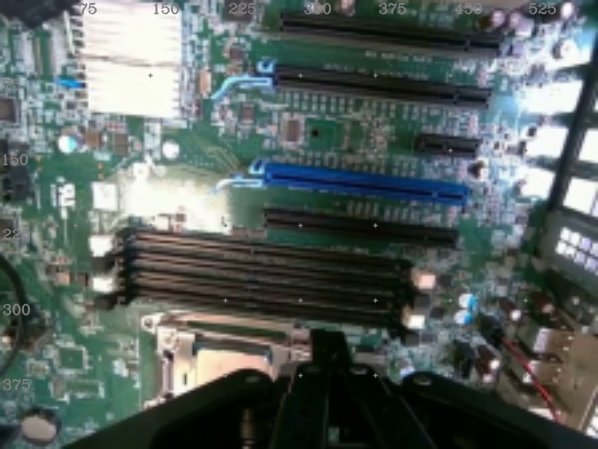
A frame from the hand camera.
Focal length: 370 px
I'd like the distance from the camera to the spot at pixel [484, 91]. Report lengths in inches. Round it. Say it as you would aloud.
Six inches
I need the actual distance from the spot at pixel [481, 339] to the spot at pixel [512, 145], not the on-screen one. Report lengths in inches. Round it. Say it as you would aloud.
Four inches
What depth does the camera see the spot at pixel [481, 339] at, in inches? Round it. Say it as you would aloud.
Eight inches
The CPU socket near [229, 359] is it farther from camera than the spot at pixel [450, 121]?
Yes
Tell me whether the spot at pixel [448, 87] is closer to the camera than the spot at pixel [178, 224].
Yes
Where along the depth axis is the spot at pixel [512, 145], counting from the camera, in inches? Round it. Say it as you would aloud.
Six inches
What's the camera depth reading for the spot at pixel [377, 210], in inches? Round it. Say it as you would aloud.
Seven inches
